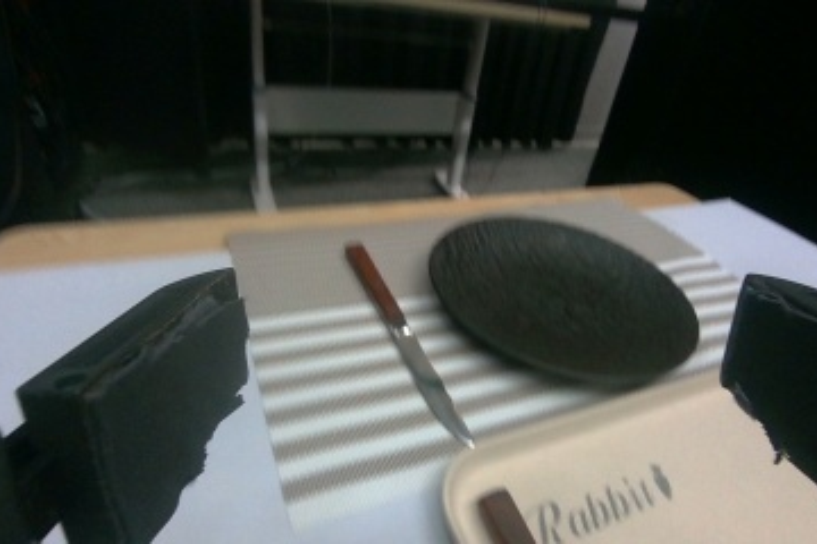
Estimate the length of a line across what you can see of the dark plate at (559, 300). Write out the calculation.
True size ≈ 20.2 cm
Edges: (429, 260), (698, 341)
Size in the image = √((698 − 429)² + (341 − 260)²) = 281 px
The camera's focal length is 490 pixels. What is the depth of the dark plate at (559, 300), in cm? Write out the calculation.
Distance from the camera = focal length × true size ÷ size in the image = 490 × 20.2 ÷ 281 = 35.2 cm
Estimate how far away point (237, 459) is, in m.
0.243
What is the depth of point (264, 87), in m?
1.542
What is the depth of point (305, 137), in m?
2.187
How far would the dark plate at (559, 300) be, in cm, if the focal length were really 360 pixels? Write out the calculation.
Distance from the camera = focal length × true size ÷ size in the image = 360 × 20.2 ÷ 281 = 25.9 cm
